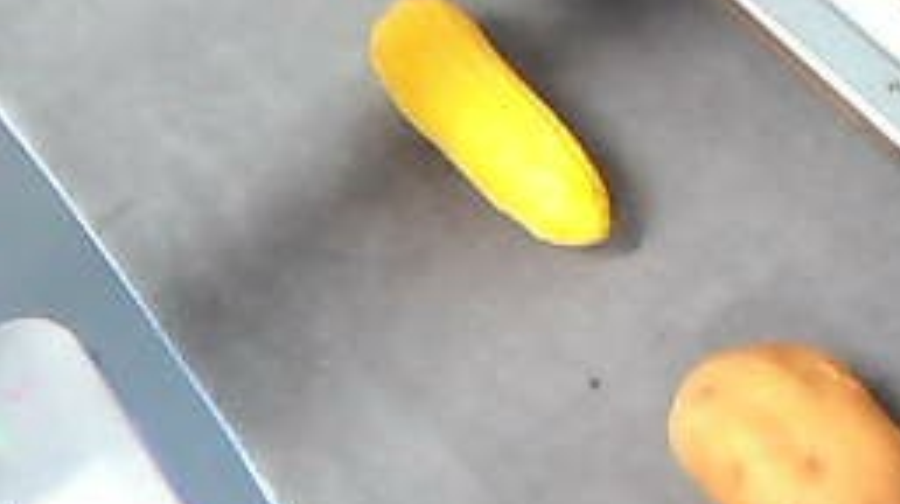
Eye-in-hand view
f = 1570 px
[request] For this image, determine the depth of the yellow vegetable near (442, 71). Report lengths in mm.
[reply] 599
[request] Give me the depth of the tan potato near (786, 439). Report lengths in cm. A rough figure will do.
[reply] 49
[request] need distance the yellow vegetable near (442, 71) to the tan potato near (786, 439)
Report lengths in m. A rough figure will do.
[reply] 0.21
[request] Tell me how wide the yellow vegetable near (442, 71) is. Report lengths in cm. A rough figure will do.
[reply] 4
